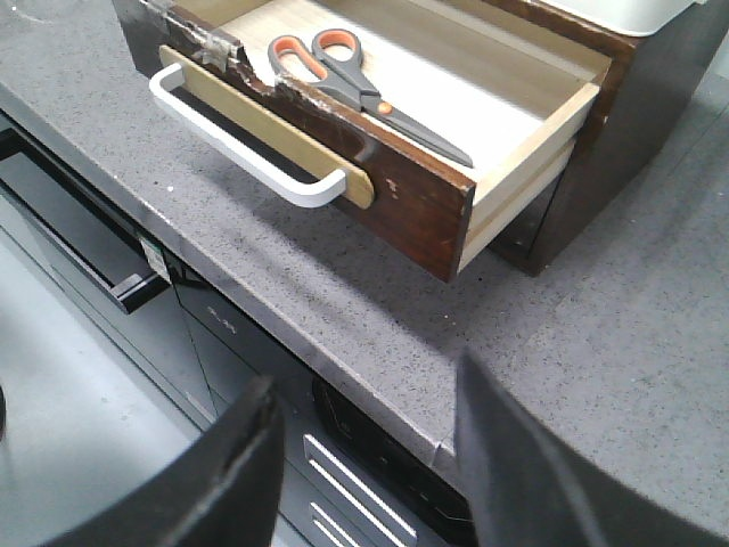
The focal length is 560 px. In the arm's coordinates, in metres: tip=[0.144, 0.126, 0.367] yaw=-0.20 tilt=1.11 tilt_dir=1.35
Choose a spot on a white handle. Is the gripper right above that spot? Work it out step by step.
White handle: at (317, 194)
Where the gripper would land: below the picture
Error right in the picture ≈ -0.025 m
Error up in the picture ≈ 0.191 m
Picture right, in the arm's axes = (cos(yaw), sin(yaw)) = (cos(-0.20), sin(-0.20)) = (0.980, -0.199)
Picture up, in the arm's axes = (-sin(yaw), cos(yaw)) = (0.199, 0.980)
Move = error right · picture right + error up · picture up = -0.025 · (0.980, -0.199) + 0.191 · (0.199, 0.980) = (0.014, 0.192) m
New position = tip + move = (0.144, 0.126) + (0.014, 0.192) = (0.158, 0.318) m
Length of the move = √(0.014² + 0.192²) = 0.193 m
Lined up (within 0.02 m)? 0.193 ≥ 0.02, so no
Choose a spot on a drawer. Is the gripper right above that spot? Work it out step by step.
Drawer: at (502, 86)
Where the gripper would land: below the picture
Error right in the picture ≈ 0.114 m
Error up in the picture ≈ 0.348 m
Picture right, in the arm's axes = (cos(yaw), sin(yaw)) = (cos(-0.20), sin(-0.20)) = (0.980, -0.199)
Picture up, in the arm's axes = (-sin(yaw), cos(yaw)) = (0.199, 0.980)
Move = error right · picture right + error up · picture up = 0.114 · (0.980, -0.199) + 0.348 · (0.199, 0.980) = (0.181, 0.318) m
New position = tip + move = (0.144, 0.126) + (0.181, 0.318) = (0.325, 0.444) m
Length of the move = √(0.181² + 0.318²) = 0.366 m
Lined up (within 0.02 m)? 0.366 ≥ 0.02, so no
